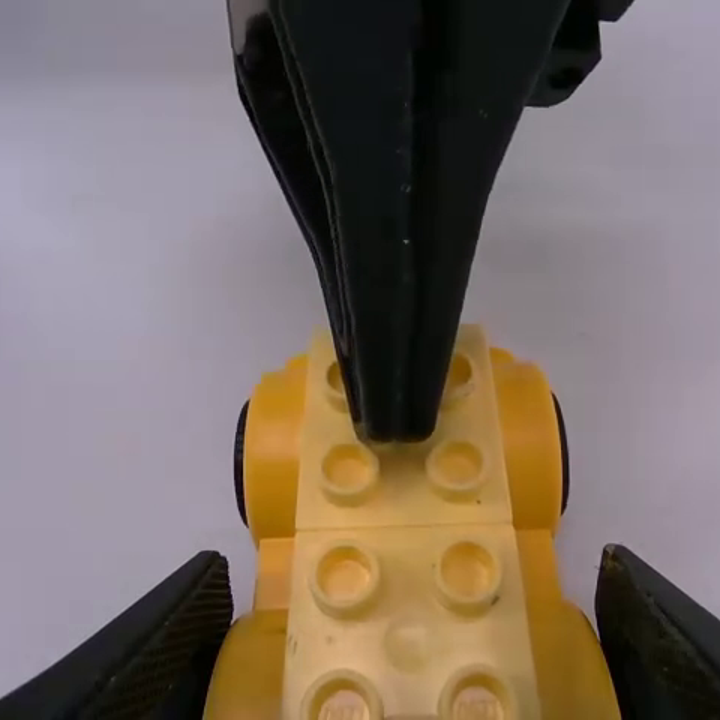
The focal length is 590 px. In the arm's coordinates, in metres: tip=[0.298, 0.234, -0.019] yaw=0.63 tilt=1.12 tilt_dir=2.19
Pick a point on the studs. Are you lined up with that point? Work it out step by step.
Studs: pixel (347, 470)
Where the gripper would land, going straight down: (411, 582)
Offset right in the picture ~ -0.010 m
Offset up in the picture ~ 0.011 m
Picture right, in the arm's axes = (cos(yaw), sin(yaw)) = (cos(0.63), sin(0.63)) = (0.808, 0.589)
Picture up, in the arm's axes = (-sin(yaw), cos(yaw)) = (-0.589, 0.808)
Move = offset right * picture right + offset up * picture up = -0.010 * (0.808, 0.589) + 0.011 * (-0.589, 0.808) = (-0.015, 0.003) m
New position = tip + move = (0.298, 0.234) + (-0.015, 0.003) = (0.283, 0.237) m
Length of the move = sqrt((-0.015)**2 + 0.003**2) = 0.015 m
Lined up (within 0.02 m)? 0.015 < 0.02, so yes
